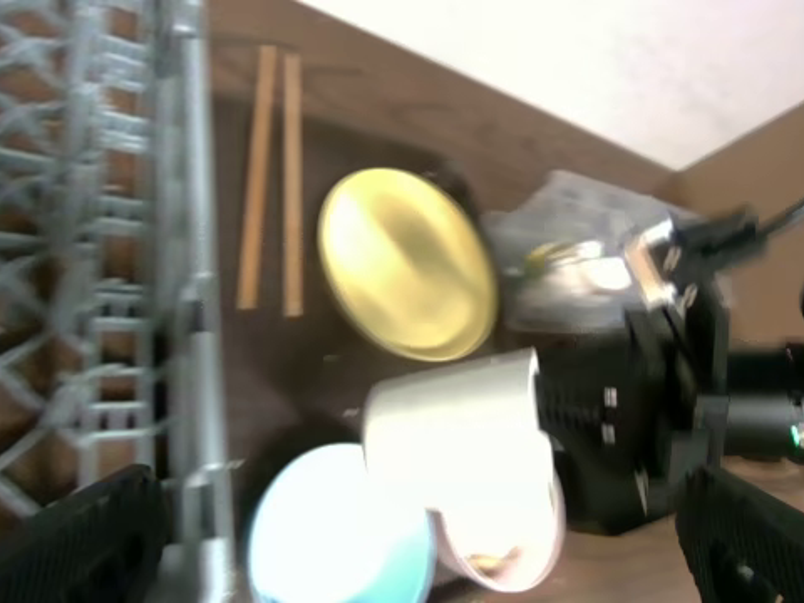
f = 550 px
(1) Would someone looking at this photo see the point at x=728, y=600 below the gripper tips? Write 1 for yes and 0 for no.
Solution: 1
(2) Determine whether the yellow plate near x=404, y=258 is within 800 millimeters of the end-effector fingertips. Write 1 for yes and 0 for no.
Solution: 1
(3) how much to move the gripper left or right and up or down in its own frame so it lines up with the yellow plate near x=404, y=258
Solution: left: 10 millimeters, then down: 112 millimeters
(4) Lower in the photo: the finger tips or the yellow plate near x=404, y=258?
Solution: the finger tips
